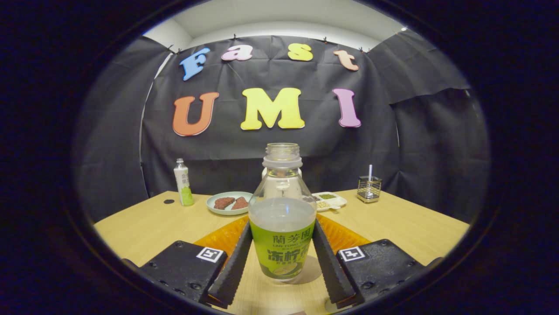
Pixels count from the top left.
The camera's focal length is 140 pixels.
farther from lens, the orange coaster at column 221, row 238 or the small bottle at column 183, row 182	the small bottle
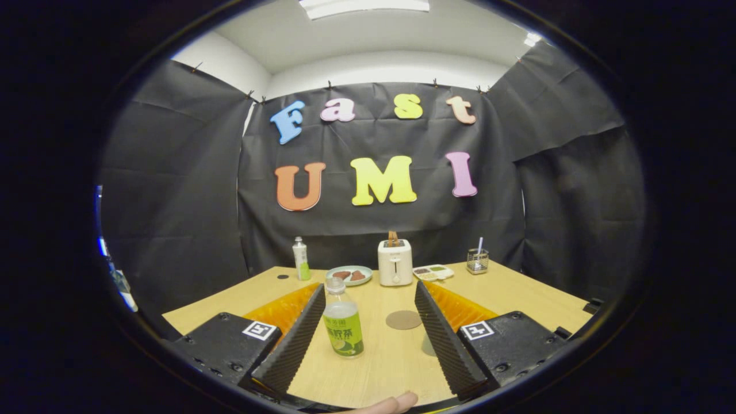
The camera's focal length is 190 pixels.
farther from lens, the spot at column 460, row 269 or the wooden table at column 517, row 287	the spot at column 460, row 269
